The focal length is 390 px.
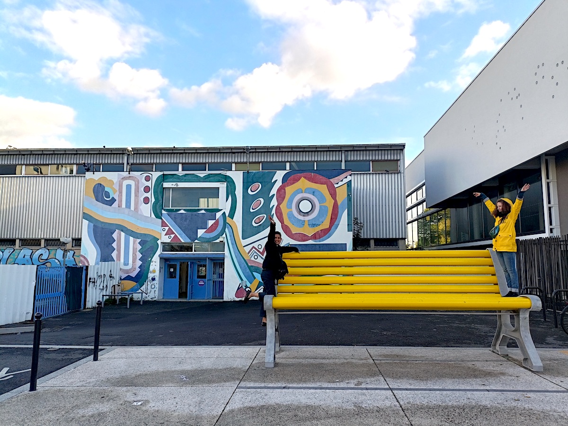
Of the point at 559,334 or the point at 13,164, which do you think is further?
the point at 13,164

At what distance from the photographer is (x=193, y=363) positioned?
17.8 feet

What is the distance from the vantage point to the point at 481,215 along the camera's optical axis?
20953mm

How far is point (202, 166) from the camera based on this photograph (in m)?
27.7

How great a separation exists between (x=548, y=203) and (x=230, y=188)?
47.9 feet

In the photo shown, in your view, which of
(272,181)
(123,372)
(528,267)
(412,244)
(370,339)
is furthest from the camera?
(412,244)

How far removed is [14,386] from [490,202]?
7524mm

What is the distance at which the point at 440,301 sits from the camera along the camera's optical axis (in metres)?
4.81

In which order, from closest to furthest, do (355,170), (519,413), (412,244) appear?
(519,413), (355,170), (412,244)

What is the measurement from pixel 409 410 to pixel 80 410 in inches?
121

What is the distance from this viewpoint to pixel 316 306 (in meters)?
4.85

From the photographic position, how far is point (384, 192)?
25.8m

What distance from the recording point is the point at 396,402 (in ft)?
12.3

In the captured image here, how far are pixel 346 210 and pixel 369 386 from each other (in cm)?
1698

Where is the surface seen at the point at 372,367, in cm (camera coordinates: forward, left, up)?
(503, -114, -198)

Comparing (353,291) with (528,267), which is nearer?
(353,291)

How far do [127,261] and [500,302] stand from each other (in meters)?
20.2

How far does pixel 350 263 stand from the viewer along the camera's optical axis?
5.89 metres

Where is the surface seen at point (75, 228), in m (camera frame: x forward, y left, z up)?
(27.69, 14.70, -1.12)

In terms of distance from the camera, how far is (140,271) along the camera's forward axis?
2136 cm

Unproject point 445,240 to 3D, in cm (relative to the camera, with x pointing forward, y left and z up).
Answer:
(2694, -1105, -190)

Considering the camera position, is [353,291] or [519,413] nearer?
[519,413]

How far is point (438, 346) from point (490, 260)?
1.83 metres
